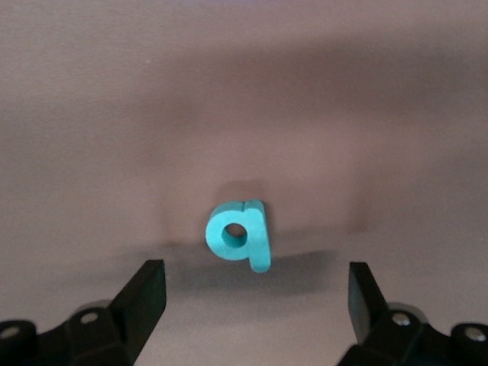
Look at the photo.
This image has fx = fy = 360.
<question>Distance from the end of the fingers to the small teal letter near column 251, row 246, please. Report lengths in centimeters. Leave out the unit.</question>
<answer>2.2</answer>
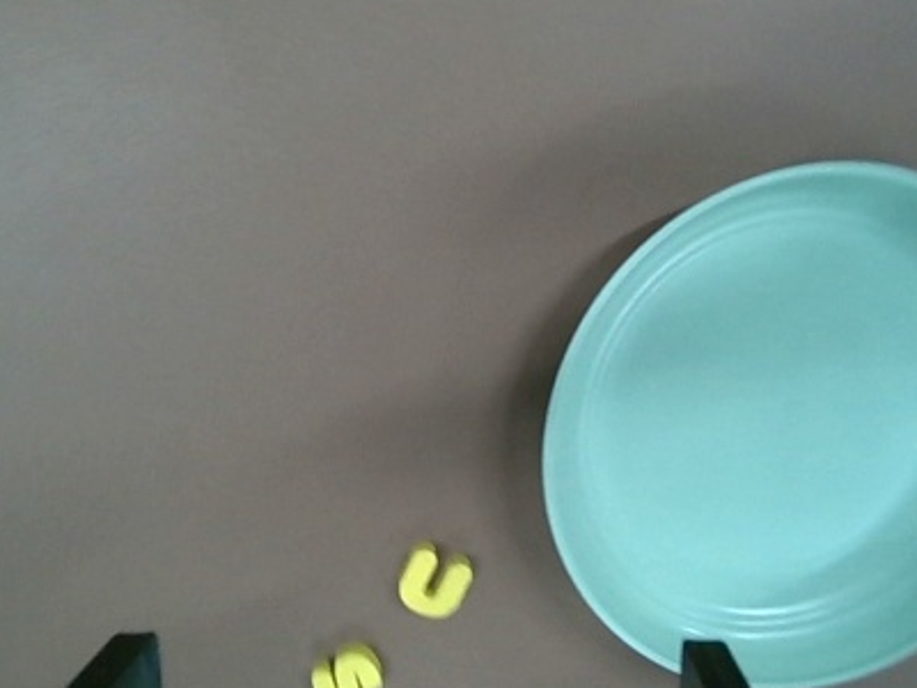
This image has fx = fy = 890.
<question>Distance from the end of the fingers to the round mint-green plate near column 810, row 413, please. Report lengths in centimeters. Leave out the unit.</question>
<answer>21.9</answer>
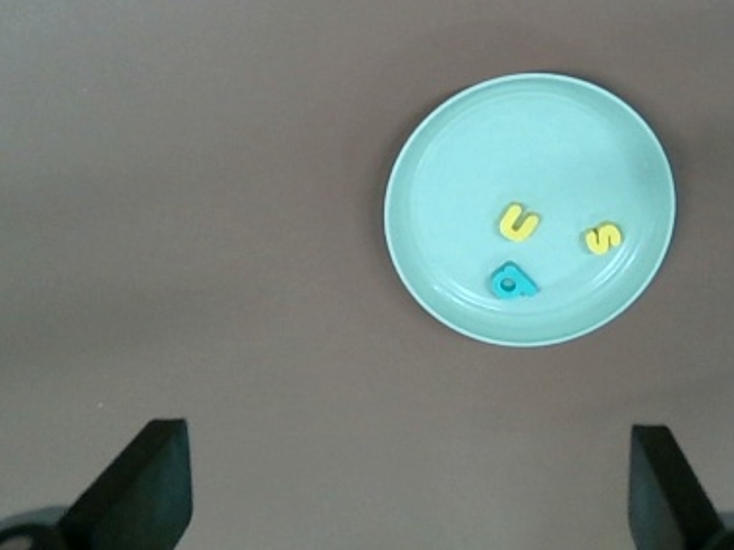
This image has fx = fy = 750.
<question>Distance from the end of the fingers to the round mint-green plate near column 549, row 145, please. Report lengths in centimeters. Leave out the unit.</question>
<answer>36.6</answer>
